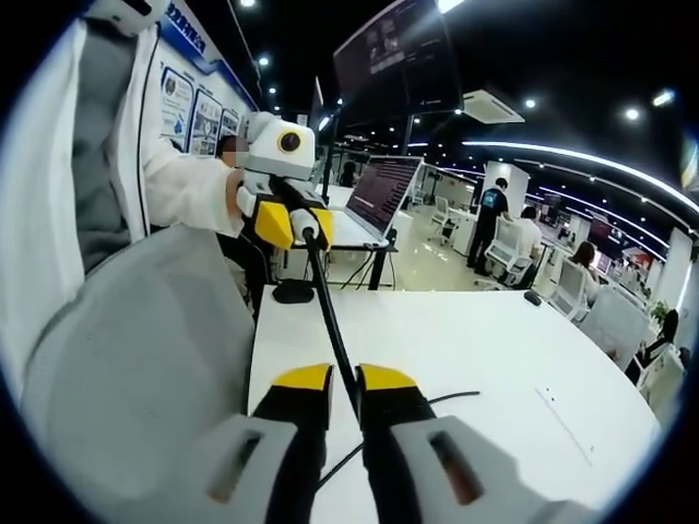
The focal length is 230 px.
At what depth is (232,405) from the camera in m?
0.262

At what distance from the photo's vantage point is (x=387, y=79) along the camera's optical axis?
19.06 inches

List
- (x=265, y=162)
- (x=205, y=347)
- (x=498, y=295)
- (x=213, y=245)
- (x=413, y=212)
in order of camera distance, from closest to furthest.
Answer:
(x=265, y=162), (x=205, y=347), (x=213, y=245), (x=498, y=295), (x=413, y=212)

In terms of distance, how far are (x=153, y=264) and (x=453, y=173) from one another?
6090 millimetres

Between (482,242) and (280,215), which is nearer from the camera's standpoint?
(280,215)

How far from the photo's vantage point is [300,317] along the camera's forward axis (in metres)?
0.490

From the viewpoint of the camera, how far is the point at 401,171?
58.5 cm

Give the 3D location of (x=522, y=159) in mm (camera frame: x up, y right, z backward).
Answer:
(2621, 4367, -4158)

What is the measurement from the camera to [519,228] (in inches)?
83.51

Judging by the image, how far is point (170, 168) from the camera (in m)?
0.246

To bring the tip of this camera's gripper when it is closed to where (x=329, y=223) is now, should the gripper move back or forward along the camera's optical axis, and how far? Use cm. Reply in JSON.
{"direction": "forward", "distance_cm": 5.6}

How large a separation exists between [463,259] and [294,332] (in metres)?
3.915

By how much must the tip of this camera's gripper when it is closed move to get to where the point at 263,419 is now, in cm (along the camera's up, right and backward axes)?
(1.4, -3.0, 7.0)

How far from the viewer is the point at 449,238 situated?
433.2cm

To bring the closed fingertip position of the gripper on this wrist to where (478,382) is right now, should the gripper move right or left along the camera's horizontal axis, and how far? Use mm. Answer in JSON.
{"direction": "right", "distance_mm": 257}

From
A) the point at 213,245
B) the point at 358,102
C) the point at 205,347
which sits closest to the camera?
the point at 205,347

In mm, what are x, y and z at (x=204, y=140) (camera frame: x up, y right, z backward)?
(1501, -1756, -2100)

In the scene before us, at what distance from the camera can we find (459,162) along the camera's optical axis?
5.012 m

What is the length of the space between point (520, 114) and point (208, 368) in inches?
149.82

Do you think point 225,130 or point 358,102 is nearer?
point 358,102

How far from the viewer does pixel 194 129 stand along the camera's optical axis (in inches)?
70.34

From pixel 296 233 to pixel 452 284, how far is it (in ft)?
9.600

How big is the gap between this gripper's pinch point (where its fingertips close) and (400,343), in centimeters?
36.8

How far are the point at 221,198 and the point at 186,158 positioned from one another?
11.1 cm

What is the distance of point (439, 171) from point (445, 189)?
46.9 centimetres

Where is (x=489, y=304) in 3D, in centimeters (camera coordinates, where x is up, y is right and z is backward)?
(-14.2, 49.5, -69.9)

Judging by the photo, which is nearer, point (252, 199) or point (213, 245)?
point (252, 199)
